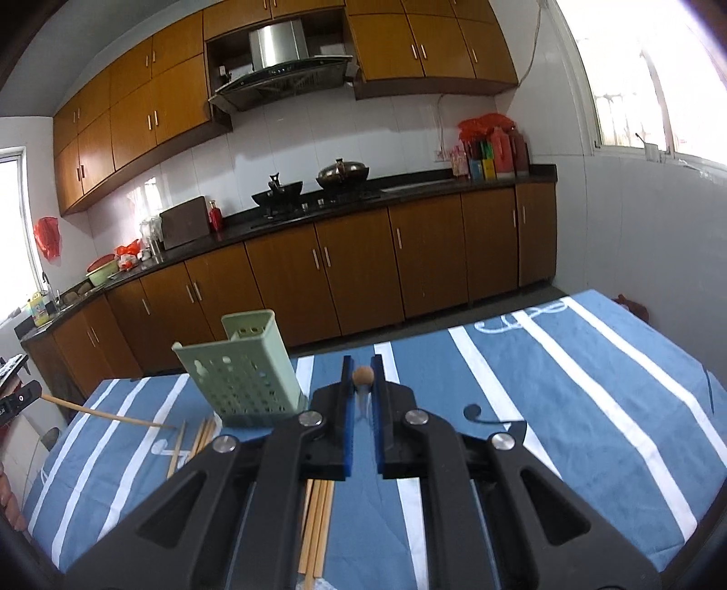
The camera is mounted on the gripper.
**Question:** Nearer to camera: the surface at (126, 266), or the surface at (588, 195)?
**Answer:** The surface at (588, 195) is in front.

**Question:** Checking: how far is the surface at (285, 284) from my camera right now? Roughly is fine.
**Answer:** Close to 5 feet.

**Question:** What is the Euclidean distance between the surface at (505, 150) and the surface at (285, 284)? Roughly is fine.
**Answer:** That's roughly 5 feet.

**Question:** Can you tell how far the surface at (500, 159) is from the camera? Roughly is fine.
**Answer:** The surface at (500, 159) sits about 5 feet away.

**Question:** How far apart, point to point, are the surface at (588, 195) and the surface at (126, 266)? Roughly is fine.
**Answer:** It's about 10 feet.

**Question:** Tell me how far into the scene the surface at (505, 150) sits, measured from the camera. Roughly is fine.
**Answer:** 5 feet or so.

